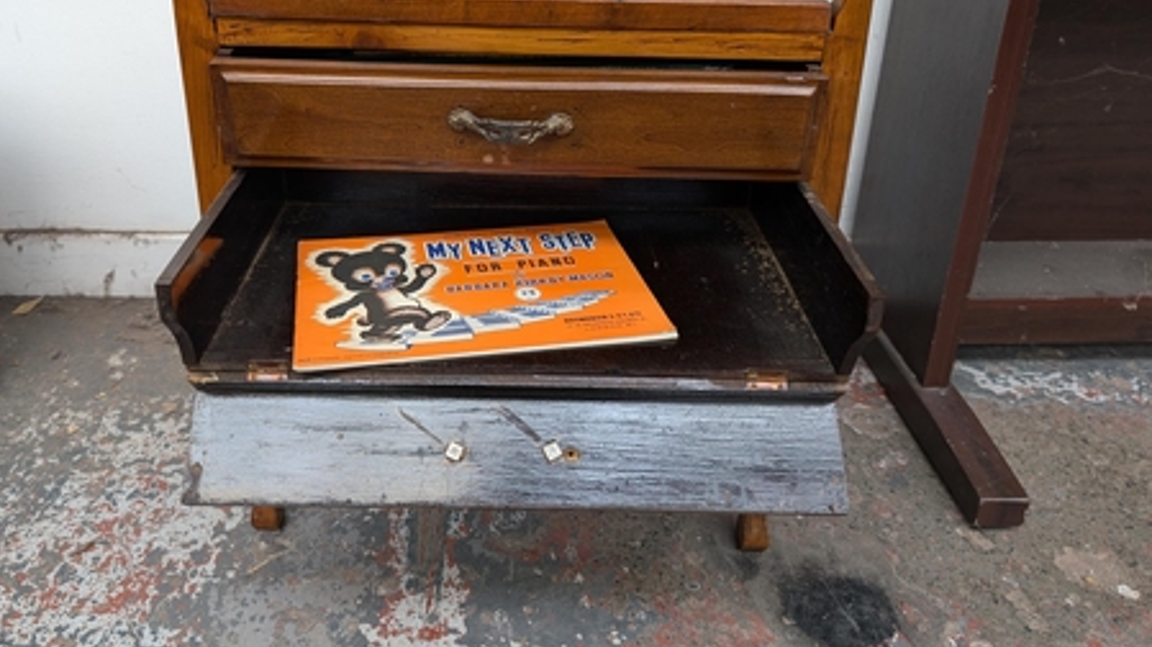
**What's the straight distance from point x=550, y=37 over to the open fall-front drawer at x=532, y=406?
A: 0.378m
B: 0.242m**
B

**what depth is the wooden drawer at x=516, y=119 at
A: 2.205m
B: 1.572m
C: 0.799m
D: 1.121m**
C

**Guess how far the open fall-front drawer at x=532, y=406 is from the lens.
A: 1.525m
B: 0.768m**
B

